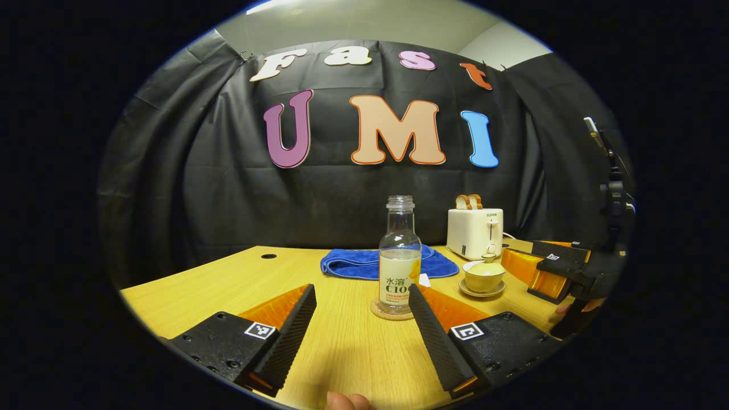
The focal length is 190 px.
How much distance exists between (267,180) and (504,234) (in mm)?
1017

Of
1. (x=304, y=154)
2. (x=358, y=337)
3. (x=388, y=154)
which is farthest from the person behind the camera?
(x=388, y=154)

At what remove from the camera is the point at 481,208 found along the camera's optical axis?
1.603ft

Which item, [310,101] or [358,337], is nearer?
[358,337]

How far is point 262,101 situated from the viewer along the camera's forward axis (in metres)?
0.560

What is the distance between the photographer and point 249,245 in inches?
24.11

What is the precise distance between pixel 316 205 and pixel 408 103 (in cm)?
55.1

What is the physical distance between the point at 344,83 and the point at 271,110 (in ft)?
1.014

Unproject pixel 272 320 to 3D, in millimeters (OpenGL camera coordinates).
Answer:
(-55, -77, -80)

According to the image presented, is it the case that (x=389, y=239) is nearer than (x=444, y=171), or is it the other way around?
(x=389, y=239)

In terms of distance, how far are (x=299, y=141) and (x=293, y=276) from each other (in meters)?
0.442

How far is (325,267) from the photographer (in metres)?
0.394

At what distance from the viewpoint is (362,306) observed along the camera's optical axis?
263 millimetres

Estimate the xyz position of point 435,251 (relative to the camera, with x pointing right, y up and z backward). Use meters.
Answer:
(0.221, -0.151, -0.511)

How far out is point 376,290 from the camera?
322mm

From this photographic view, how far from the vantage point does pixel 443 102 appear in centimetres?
58.2

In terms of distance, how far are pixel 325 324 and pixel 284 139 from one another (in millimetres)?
617

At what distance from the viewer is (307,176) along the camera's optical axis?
59.5cm

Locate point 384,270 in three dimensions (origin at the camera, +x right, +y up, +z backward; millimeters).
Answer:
(29, -96, -231)

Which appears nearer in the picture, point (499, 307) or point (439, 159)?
point (499, 307)

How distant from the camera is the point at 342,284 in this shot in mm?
351

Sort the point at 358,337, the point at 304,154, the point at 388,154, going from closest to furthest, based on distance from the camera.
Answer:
the point at 358,337, the point at 304,154, the point at 388,154

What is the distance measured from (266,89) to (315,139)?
421mm
